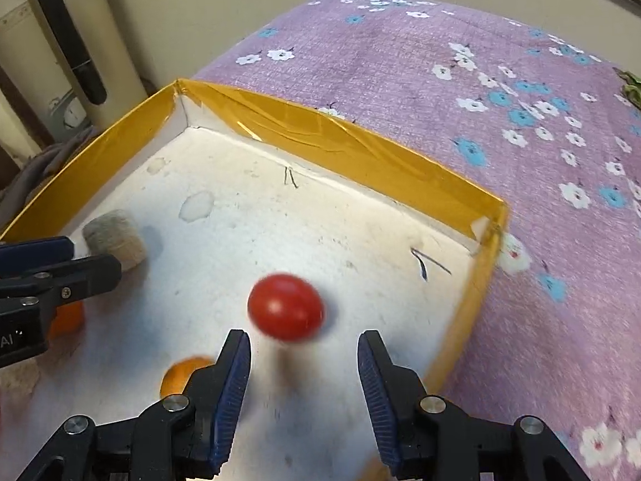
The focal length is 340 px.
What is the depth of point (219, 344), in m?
0.153
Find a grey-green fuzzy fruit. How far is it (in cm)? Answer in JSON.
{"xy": [115, 238], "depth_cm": 15.8}
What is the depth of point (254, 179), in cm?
20.5
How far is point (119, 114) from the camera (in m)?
1.532
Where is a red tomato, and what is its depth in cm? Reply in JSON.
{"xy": [284, 306], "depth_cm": 13.4}
